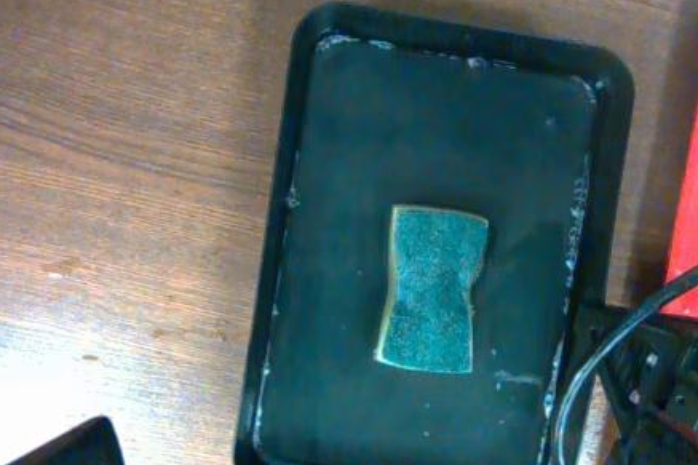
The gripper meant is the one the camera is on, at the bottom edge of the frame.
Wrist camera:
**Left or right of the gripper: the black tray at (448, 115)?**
Right.

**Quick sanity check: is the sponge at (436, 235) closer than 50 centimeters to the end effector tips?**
Yes.

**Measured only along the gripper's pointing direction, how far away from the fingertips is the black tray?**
25.2 centimeters.

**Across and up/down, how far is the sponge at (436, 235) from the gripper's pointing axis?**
3.4 centimeters right and 5.0 centimeters down.

